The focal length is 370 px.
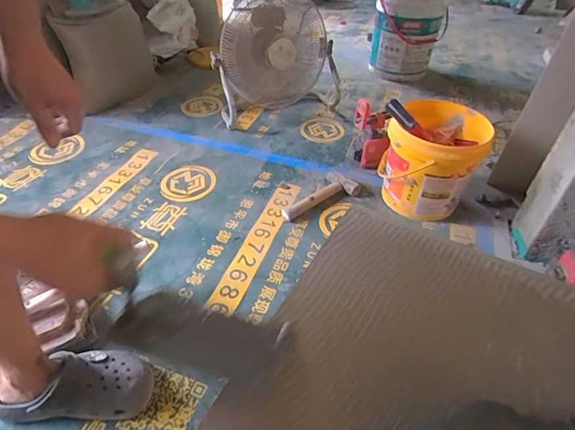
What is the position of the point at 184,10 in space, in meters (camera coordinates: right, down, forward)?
(-0.443, -0.881, 1.600)

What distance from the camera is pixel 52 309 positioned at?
0.717m

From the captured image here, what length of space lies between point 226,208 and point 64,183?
0.500 meters

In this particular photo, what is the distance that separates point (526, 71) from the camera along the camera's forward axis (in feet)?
5.452

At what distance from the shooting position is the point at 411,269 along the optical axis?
439 millimetres

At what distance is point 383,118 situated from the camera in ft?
3.547

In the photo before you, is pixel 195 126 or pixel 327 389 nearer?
pixel 327 389

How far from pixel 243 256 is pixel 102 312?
0.326 m

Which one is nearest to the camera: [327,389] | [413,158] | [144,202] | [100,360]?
[327,389]

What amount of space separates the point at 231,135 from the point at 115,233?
0.981 metres

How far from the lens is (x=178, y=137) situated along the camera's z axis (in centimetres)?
132.2

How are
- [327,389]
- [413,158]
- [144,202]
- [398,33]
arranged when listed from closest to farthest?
1. [327,389]
2. [413,158]
3. [144,202]
4. [398,33]

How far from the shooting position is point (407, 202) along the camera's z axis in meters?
0.985

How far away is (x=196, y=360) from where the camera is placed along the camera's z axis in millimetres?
347

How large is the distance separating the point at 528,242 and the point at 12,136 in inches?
63.48

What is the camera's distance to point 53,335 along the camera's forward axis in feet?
2.299

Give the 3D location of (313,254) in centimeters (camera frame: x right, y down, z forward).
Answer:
(6.4, 9.6, 91.5)

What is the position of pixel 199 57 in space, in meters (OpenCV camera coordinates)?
(-0.429, -0.774, 1.820)

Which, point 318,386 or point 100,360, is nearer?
point 318,386

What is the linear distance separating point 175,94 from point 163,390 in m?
1.264

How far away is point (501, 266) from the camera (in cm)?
44.2

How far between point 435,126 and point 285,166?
18.15 inches

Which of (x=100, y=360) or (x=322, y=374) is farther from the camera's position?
(x=100, y=360)
